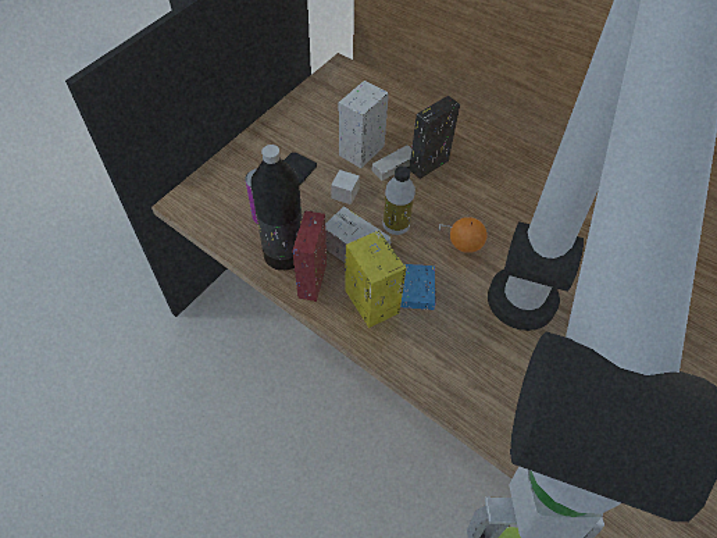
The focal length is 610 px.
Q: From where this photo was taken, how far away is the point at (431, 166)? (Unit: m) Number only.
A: 1.39
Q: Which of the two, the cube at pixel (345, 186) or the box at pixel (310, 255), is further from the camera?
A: cube
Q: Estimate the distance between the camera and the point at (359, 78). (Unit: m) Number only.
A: 1.59
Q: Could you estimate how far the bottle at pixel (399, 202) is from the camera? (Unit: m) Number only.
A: 1.22
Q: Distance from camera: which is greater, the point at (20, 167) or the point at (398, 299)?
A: point at (20, 167)
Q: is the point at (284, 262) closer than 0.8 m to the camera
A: No.
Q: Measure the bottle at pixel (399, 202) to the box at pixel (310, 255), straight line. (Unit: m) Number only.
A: 0.24
